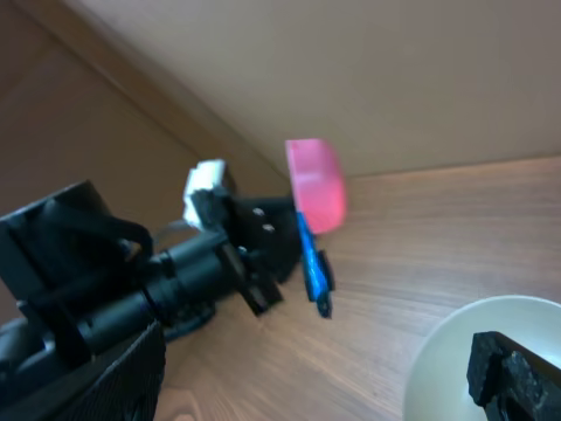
<question>In the image, to move the bowl @ (541, 323) to the pink scoop @ (318, 183), is the direction down or up?</question>
<answer>Up</answer>
<question>I need the bowl @ (541, 323) at the pink scoop @ (318, 183). Do I move it left or right in the picture?</question>
<answer>Left</answer>
<question>Picture the gripper moving 8 cm forward the way it points: would its fingertips end up past the pink scoop @ (318, 183)?</question>
<answer>No</answer>
